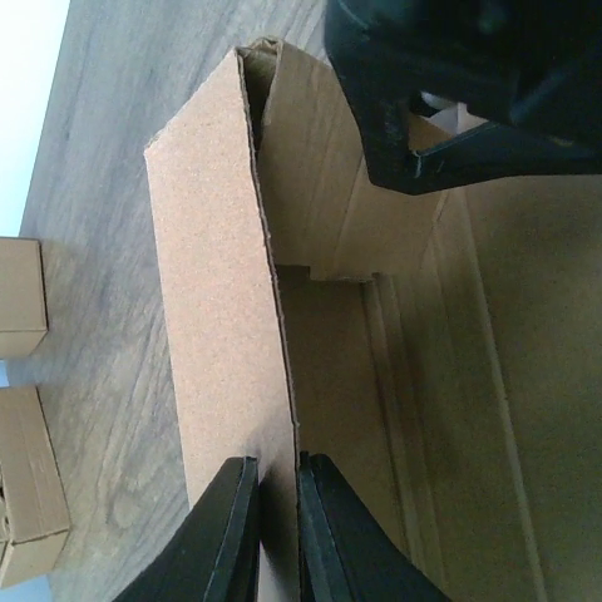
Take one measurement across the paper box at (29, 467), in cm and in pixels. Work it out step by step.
Physical size ≈ 19.9 cm
Edges: (25, 386), (35, 577)
Size in pixels = sqrt((35 - 25)^2 + (577 - 386)^2) = 191 px
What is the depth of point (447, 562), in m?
0.167
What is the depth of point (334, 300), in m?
0.178
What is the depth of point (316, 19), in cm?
21.9
